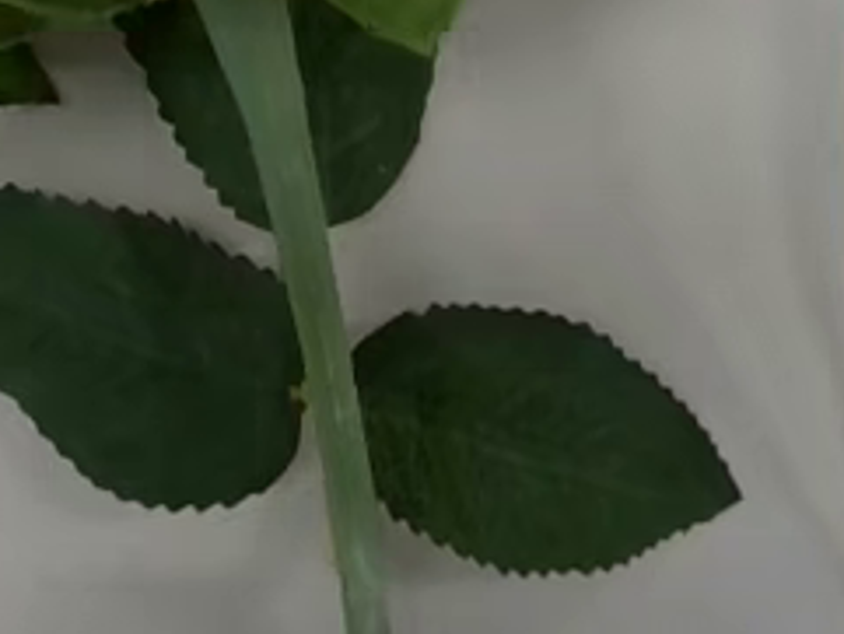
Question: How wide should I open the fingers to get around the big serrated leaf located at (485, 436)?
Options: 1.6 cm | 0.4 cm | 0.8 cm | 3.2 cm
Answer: 3.2 cm

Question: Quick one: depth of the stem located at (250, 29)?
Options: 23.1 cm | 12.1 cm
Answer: 12.1 cm

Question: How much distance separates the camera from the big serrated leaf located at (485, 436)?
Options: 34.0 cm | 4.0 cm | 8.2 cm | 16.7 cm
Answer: 16.7 cm

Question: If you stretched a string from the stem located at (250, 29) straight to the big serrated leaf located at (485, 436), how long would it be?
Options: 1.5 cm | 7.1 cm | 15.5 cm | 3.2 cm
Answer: 7.1 cm

